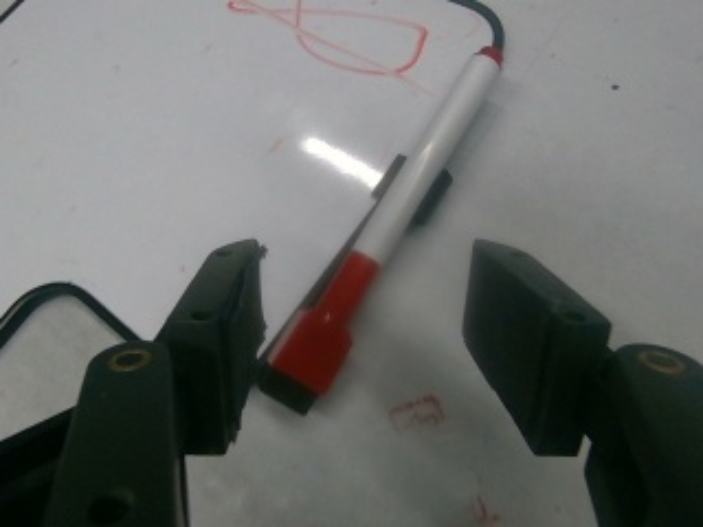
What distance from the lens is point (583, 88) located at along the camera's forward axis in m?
0.156

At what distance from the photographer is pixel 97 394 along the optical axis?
61 millimetres

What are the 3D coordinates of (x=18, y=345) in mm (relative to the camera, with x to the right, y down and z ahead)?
(-111, 27, 152)

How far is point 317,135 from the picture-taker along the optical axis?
0.529ft

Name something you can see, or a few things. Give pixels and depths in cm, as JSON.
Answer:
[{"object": "marker", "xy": [411, 187], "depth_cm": 14.0}]

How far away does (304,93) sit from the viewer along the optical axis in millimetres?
168

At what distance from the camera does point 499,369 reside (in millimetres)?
91

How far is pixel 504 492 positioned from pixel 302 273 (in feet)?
0.260

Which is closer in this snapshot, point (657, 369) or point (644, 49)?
point (657, 369)

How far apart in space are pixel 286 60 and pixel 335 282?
0.303 feet

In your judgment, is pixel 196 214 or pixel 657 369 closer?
pixel 657 369

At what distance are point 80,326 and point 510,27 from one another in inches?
7.01

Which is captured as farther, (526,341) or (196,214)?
(196,214)

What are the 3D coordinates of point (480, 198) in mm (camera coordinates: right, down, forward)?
(39, -20, 148)

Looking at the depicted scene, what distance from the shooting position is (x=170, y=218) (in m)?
0.158

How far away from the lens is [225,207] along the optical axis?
157 millimetres

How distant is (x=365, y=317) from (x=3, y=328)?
0.121 metres

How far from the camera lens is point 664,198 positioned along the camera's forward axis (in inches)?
5.50
